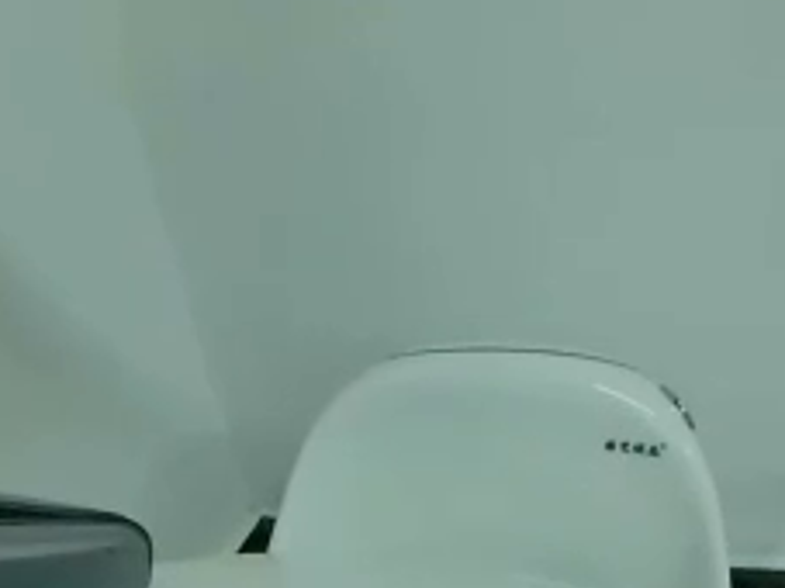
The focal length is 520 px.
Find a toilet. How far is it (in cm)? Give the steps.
Location: (530, 465)
Endpoints: (308, 433), (716, 508)
Size in pixels = sqrt((716 - 308)^2 + (508 - 433)^2) = 415 px
Real size ≈ 36.6 cm
Depth = focal length * real size / size in pixels = 520 * 36.6 / 415 = 45.9 cm
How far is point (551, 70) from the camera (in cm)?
56.1
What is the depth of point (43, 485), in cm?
59.5
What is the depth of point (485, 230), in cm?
67.6
